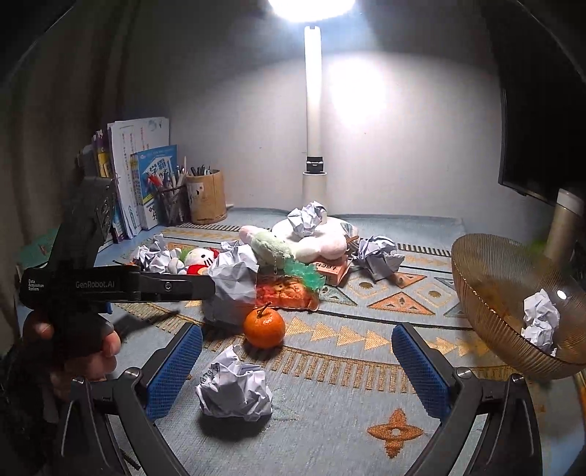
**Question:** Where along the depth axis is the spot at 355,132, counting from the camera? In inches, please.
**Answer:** approx. 16.0 in

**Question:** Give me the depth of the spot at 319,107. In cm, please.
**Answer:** approx. 34.0 cm

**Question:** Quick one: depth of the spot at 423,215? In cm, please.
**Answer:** approx. 43.5 cm

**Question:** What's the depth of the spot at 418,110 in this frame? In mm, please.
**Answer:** approx. 336 mm

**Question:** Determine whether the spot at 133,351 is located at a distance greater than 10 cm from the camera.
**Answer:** yes

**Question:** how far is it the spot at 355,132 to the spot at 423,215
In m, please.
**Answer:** approx. 0.234 m

